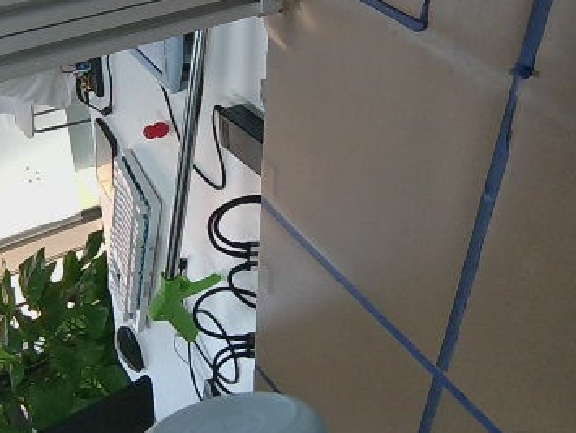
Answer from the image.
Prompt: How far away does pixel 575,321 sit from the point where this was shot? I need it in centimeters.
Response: roughly 44.3 cm

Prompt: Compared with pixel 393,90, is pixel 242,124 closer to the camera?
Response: no

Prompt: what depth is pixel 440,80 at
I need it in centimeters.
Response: roughly 46.2 cm

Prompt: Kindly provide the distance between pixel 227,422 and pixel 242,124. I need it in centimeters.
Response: roughly 61.8 cm

